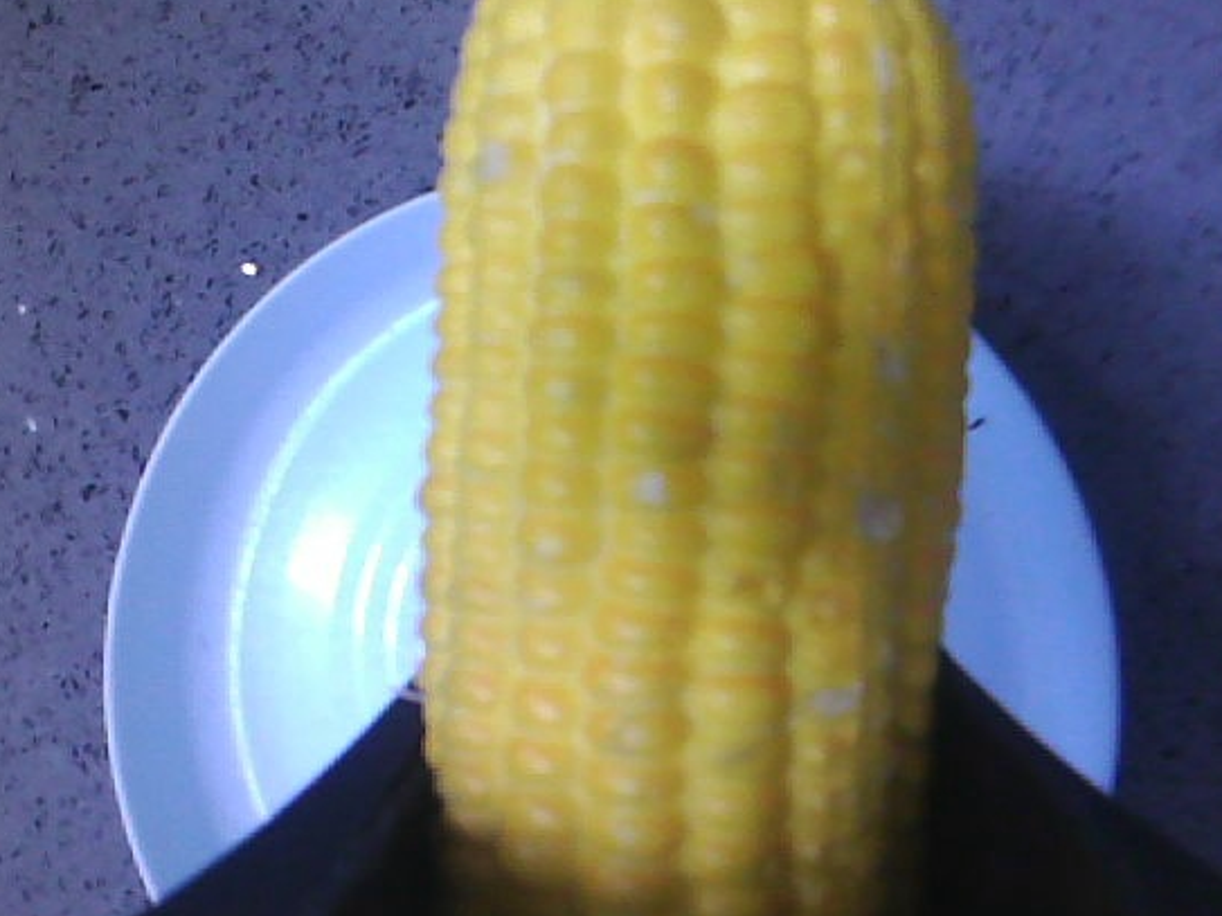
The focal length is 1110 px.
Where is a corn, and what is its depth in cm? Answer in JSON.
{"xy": [707, 174], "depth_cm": 8.0}
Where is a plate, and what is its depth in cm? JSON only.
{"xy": [262, 640], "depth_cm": 22.5}
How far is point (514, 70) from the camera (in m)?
0.09
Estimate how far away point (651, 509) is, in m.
0.08
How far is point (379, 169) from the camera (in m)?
0.24
